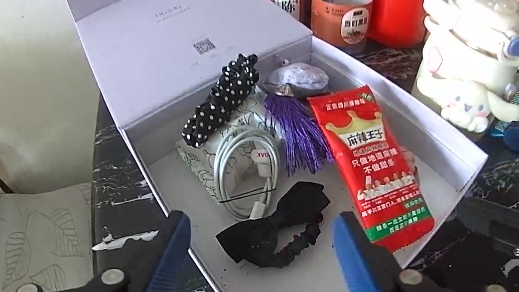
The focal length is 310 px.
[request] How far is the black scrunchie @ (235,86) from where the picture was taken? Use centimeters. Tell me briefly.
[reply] From the viewpoint of this photo, the black scrunchie @ (235,86) is 26.8 centimeters away.
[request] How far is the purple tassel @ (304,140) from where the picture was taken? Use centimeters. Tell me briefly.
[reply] From the viewpoint of this photo, the purple tassel @ (304,140) is 24.7 centimeters away.
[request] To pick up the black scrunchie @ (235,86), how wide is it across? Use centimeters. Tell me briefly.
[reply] A grasp on the black scrunchie @ (235,86) requires a jaw opening of about 2.7 centimeters.
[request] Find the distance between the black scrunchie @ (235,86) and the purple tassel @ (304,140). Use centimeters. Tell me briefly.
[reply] The real-world distance between the black scrunchie @ (235,86) and the purple tassel @ (304,140) is approximately 7.8 centimeters.
